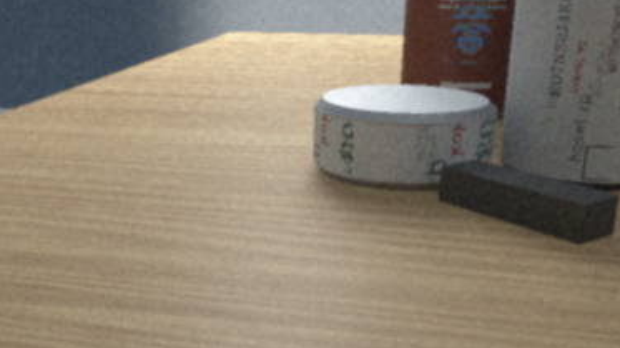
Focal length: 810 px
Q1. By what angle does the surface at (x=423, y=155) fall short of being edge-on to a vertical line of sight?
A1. Approximately 0°.

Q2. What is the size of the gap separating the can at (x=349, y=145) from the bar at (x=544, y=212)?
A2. Approximately 5 mm.

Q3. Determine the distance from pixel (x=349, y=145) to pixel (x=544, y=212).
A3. Approximately 92 mm.

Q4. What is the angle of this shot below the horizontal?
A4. Approximately 15°.

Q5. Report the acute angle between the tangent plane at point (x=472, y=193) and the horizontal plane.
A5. Approximately 90°.

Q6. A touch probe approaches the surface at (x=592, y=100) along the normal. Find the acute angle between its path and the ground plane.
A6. Approximately 0°.

